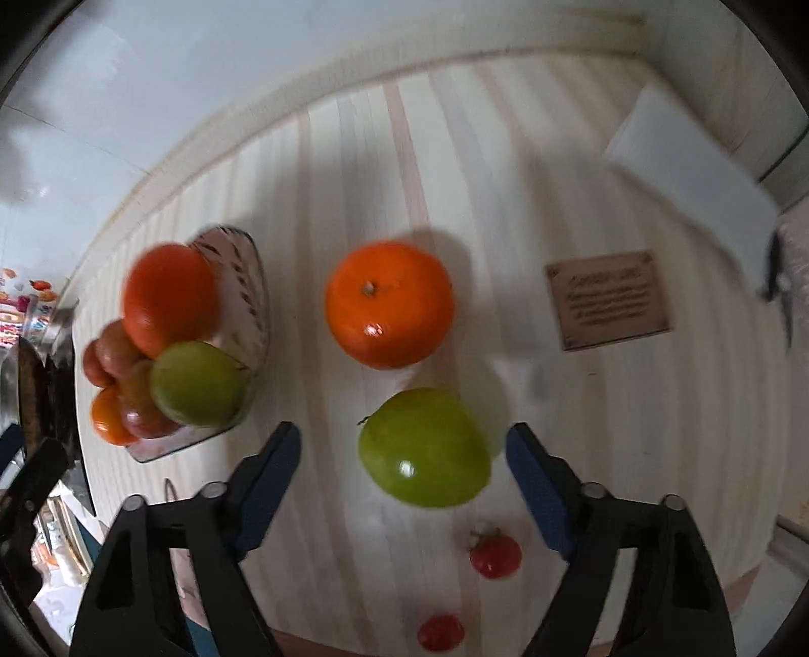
Viewed from the camera, which direction does the brown card at (608, 297) move if it trades places with the small orange at (389, 297): left or right?
A. left
B. right
A
To slide the brown card at (608, 297) to the horizontal centre of the photo, which way should it move, right or left?
A. left
B. right
A
